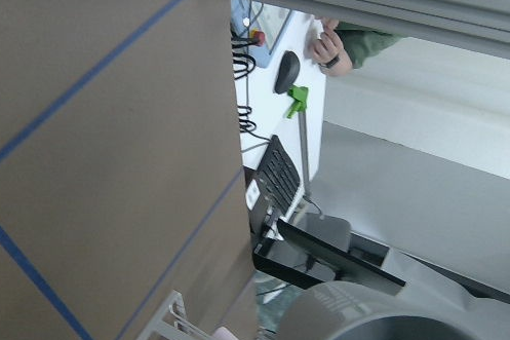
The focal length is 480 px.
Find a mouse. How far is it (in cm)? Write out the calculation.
Pixel: (289, 66)
Endpoints: (283, 93), (293, 53)
Size in the image = √((293 - 283)² + (93 - 53)²) = 41 px
Physical size ≈ 10.6 cm
Depth = focal length · physical size / size in the image = 480 · 10.6 / 41 = 124.1 cm
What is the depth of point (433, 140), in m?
2.364
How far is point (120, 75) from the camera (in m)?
0.506
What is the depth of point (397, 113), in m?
2.488
